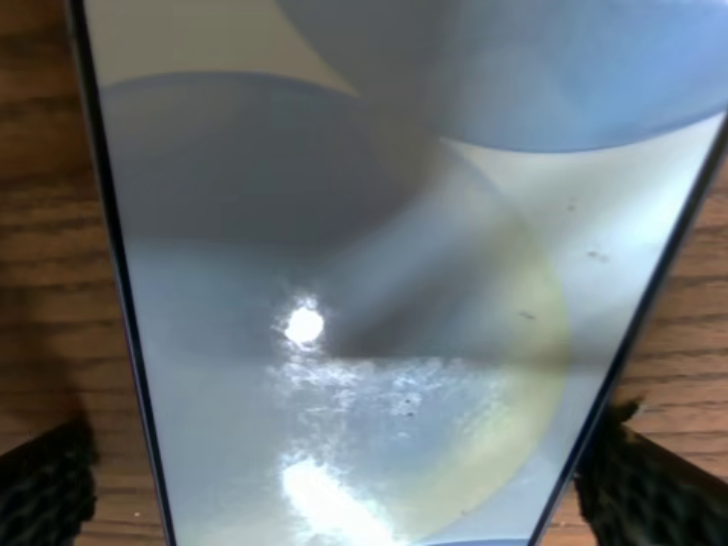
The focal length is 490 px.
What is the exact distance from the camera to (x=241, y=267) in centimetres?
6.7

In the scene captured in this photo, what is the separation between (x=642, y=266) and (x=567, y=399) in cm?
2.5

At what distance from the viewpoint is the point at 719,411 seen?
0.10 meters

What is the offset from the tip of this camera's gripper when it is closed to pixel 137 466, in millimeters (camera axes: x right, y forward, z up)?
(-36, 1, -5)

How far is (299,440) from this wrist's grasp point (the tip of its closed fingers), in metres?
0.01

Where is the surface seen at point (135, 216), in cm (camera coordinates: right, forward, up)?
(-3.1, 6.3, 0.8)

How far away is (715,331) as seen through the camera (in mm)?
87

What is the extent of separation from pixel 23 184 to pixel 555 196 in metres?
0.07

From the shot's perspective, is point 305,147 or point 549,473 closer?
point 305,147

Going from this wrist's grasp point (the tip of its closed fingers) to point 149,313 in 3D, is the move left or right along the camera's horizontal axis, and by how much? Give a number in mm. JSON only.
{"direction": "left", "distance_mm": 22}

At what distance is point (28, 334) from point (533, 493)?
9.4 centimetres

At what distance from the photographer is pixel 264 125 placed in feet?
0.19

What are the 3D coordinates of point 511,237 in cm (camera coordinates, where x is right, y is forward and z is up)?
(1.9, 6.7, 0.5)

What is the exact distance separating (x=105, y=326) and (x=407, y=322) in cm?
4.9

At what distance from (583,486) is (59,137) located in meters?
0.11

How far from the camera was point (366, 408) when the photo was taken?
0.08 meters

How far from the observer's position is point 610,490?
9.0cm

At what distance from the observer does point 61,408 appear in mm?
87

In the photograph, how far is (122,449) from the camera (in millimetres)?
93

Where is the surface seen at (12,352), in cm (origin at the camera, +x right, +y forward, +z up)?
(-6.1, 7.9, -1.4)

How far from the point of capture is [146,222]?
64 millimetres

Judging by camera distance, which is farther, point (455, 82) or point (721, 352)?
point (721, 352)

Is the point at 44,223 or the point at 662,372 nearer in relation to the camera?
the point at 44,223
